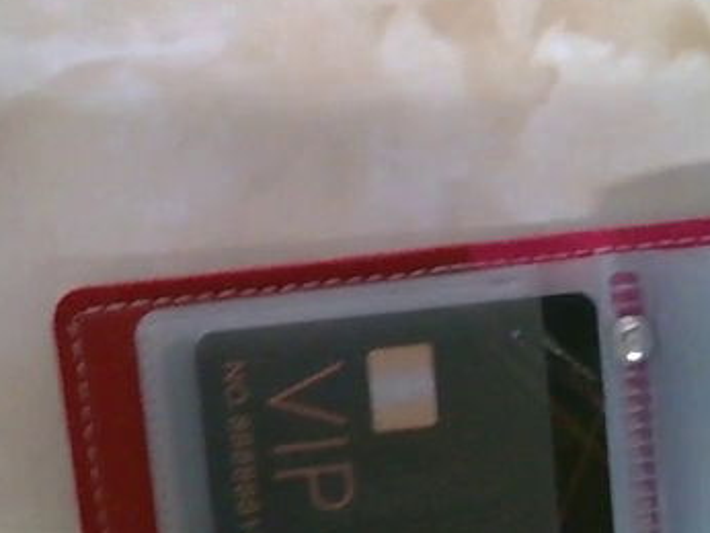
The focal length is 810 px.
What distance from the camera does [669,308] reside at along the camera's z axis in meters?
0.118

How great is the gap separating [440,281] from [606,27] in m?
0.043

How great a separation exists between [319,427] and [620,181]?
0.056 metres

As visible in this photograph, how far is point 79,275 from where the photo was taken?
0.112m

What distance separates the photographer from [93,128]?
0.112 m

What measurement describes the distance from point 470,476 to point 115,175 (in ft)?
0.214

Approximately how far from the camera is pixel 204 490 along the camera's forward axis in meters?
0.112

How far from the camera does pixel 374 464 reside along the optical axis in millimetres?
112

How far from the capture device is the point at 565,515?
0.376 ft

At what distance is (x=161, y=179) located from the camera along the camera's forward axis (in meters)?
0.113

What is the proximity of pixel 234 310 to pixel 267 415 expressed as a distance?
0.015 meters

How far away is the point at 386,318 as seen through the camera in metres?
0.112

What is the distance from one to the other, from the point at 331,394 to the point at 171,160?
4.0 centimetres

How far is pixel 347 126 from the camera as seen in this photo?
116 mm

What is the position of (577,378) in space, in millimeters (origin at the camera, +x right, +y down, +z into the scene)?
(31, 16, 115)

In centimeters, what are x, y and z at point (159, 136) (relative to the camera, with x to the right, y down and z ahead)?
(-2.8, -1.8, 11.3)

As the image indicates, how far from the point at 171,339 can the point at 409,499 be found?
0.040m

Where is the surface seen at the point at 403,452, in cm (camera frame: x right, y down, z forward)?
(0.6, 2.6, 11.2)
